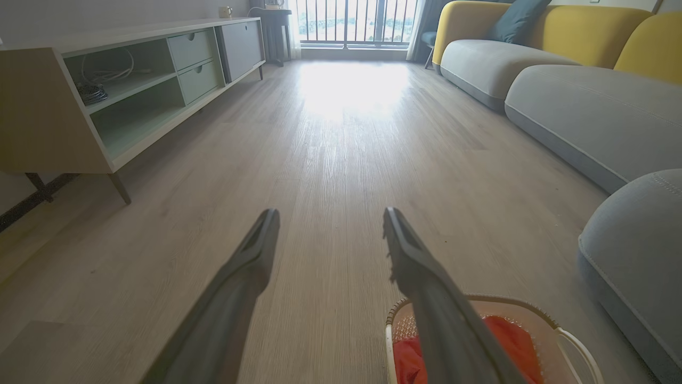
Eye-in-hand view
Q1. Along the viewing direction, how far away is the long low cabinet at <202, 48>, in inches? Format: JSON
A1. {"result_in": 51.8}

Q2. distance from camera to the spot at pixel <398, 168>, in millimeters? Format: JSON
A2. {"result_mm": 1125}

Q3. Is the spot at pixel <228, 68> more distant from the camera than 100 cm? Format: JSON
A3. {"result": true}

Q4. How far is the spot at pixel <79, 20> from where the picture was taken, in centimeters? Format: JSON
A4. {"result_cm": 101.6}

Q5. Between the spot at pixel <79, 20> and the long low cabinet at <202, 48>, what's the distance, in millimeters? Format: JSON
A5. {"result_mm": 488}

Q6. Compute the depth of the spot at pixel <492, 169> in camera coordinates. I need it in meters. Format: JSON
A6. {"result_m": 1.110}

